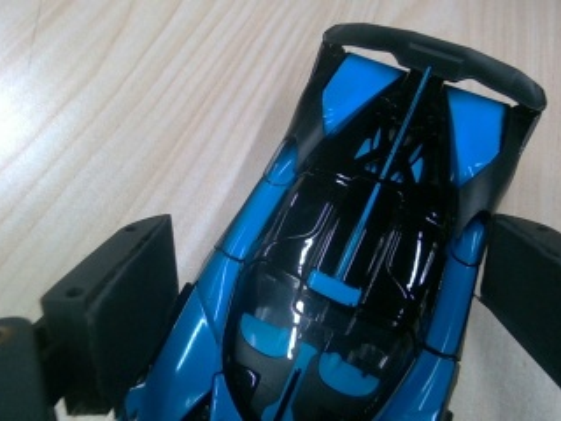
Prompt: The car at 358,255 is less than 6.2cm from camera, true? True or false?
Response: False

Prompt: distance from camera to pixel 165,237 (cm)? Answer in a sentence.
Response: In this image, the depth of pixel 165,237 is roughly 8.7cm.

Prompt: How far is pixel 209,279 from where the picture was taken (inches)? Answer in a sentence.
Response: Measured from the camera, pixel 209,279 is 3.4in away.

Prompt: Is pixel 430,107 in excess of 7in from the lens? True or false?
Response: False

